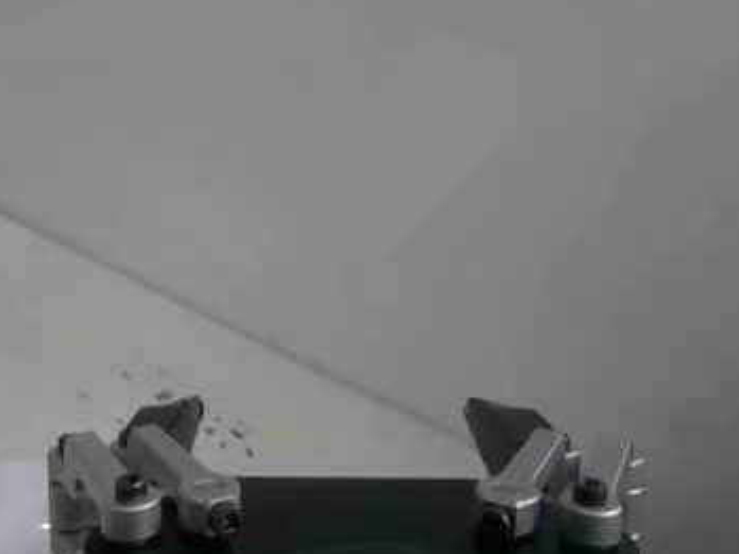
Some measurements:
The depth of pixel (655, 37) is 50.3 cm.
Measured point to point, pixel (62, 22) and pixel (87, 178) are 13.3 cm apart.
Measured in 3D, the distance from pixel (445, 180) to pixel (121, 419) is 29.7 cm.
The distance between the lens and pixel (445, 180) is 54.7 cm.
From the viewpoint, pixel (629, 53) is farther than pixel (121, 419) by approximately 9.5 cm.
Along the camera's viewing axis, pixel (87, 178) is 58.3 cm out.
Seen from the camera, pixel (62, 22) lies at a depth of 55.3 cm.
